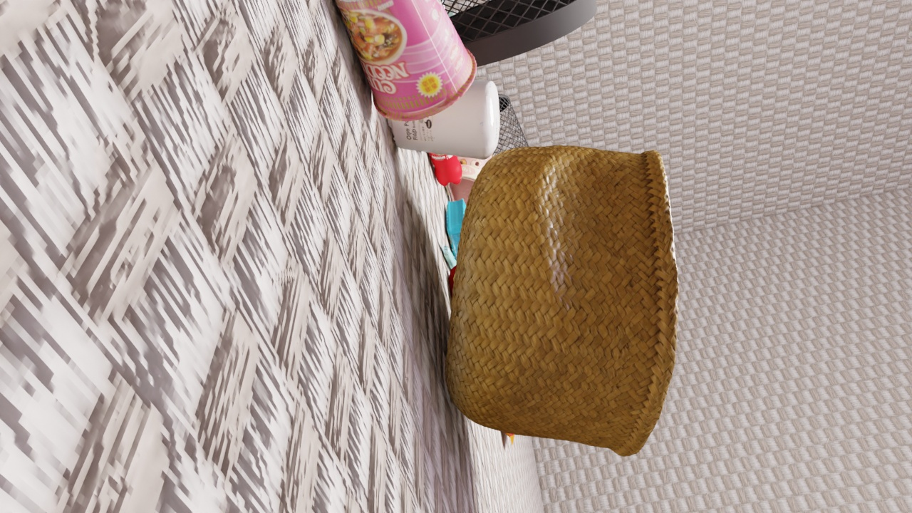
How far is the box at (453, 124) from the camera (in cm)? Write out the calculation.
Edges: (395, 143), (499, 97)
True size ~ 11.9 cm
Size in pixels = sqrt((499 - 395)**2 + (143 - 97)**2) = 114 px
Focal length ~ 650 px
Depth = focal length * true size / size in pixels = 650 * 11.9 / 114 = 67.9 cm
